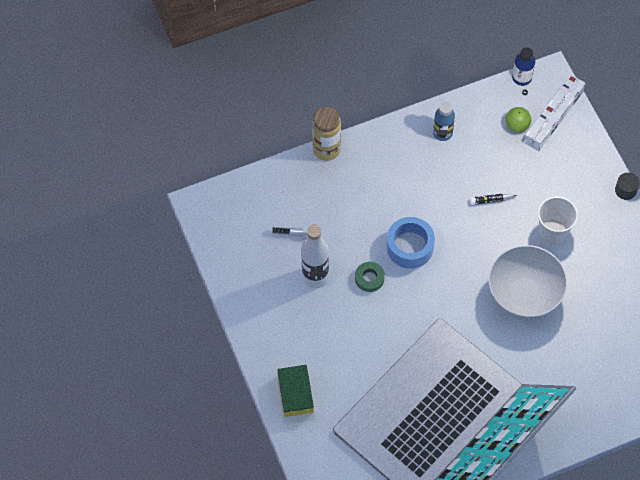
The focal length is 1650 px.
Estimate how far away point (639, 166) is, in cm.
482.2
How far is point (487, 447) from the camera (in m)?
3.42
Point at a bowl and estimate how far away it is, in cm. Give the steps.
Position in the image: (527, 281)
Edges: (500, 254), (554, 308)
Size in the image = sqrt((554 - 500)**2 + (308 - 254)**2) = 76 px
True size ~ 17.0 cm
Depth = focal length * true size / size in the image = 1650 * 17.0 / 76 = 369.1 cm
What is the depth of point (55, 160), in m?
4.85
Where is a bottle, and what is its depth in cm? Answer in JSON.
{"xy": [444, 122], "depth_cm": 378.2}
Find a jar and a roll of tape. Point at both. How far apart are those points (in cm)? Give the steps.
Jar: at (326, 133), depth ~ 371.9 cm
Roll of tape: at (412, 227), depth ~ 373.0 cm
Offset in the image plane ~ 28.8 cm
Depth offset = 373.0 - 371.9 = 1.1 cm
Straight-line distance = sqrt(offset in the image plane**2 + depth offset**2) = sqrt(28.8**2 + 1.1**2) = 28.8 cm
